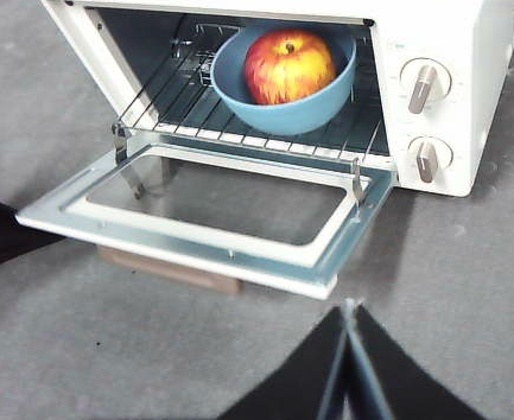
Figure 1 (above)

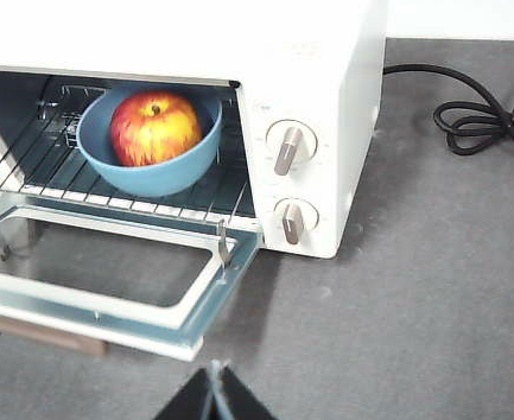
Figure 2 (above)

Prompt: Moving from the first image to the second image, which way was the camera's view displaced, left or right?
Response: right

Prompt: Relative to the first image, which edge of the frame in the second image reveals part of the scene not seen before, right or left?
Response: right

